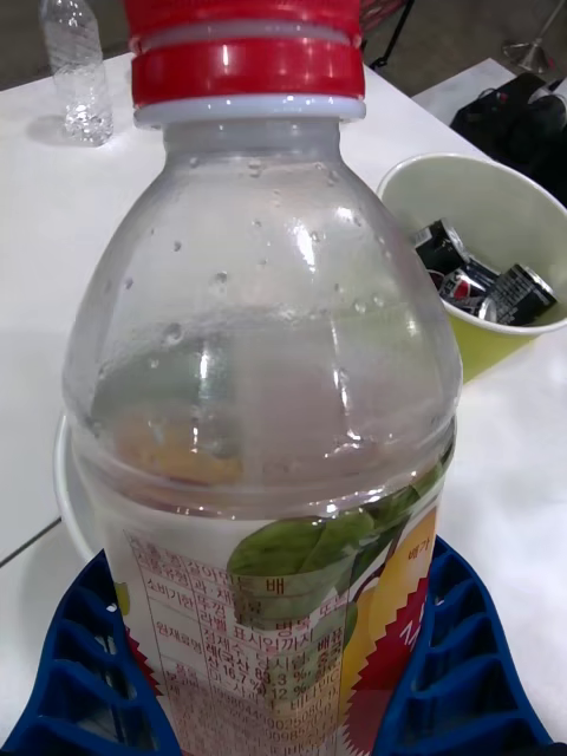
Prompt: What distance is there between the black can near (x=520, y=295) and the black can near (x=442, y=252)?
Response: I'd say 8.3 centimeters.

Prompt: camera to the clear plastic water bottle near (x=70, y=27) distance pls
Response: 57.7 centimeters from the camera.

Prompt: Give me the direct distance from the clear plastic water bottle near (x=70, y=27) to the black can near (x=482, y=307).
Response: Roughly 60.6 centimeters in a straight line.

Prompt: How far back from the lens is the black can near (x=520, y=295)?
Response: It's about 40.8 centimeters away.

